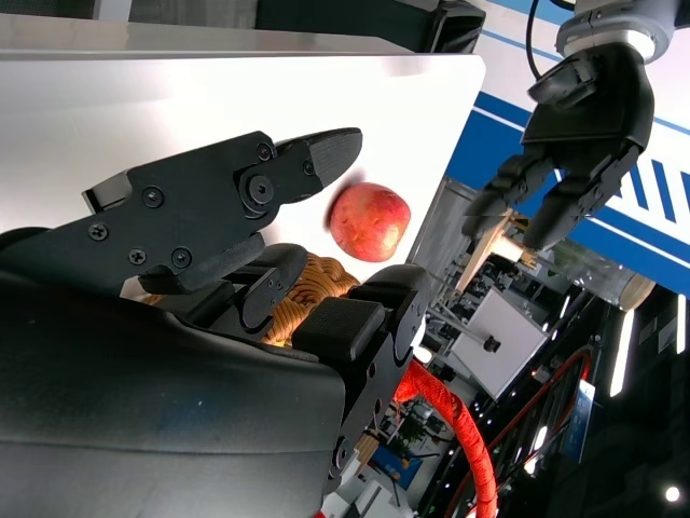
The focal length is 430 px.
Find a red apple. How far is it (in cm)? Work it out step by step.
Position in the image: (370, 216)
Edges: (334, 204), (401, 237)
Size in the image = sqrt((401 - 334)**2 + (237 - 204)**2) = 75 px
Real size ~ 6.9 cm
Distance = focal length * real size / size in the image = 430 * 6.9 / 75 = 39.6 cm
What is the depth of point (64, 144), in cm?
15.0
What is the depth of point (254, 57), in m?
0.21
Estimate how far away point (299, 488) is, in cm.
8.2
